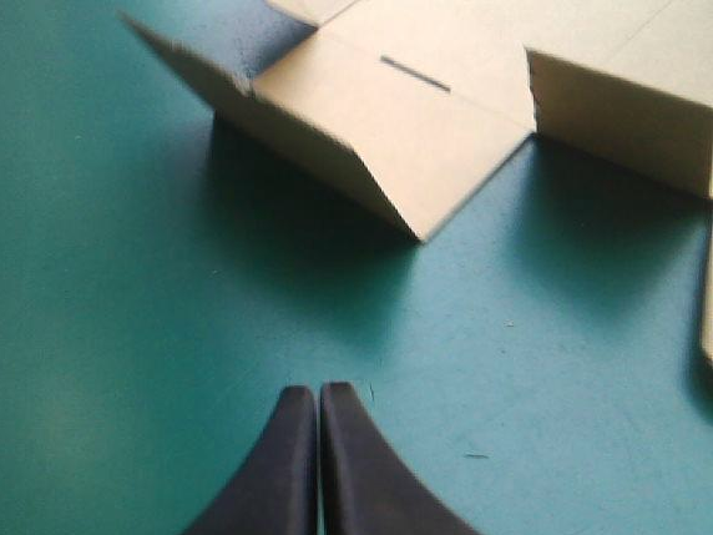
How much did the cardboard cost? Can't tell from the photo
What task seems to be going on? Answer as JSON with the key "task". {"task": "folding a cardboard box"}
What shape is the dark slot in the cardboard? A thin, straight slit
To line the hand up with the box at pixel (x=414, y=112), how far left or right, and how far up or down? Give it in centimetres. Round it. Slide 7 cm right and 3 cm up.
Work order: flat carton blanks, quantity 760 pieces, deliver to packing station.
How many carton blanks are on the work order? 760 pieces
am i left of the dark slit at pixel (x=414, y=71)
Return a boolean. True
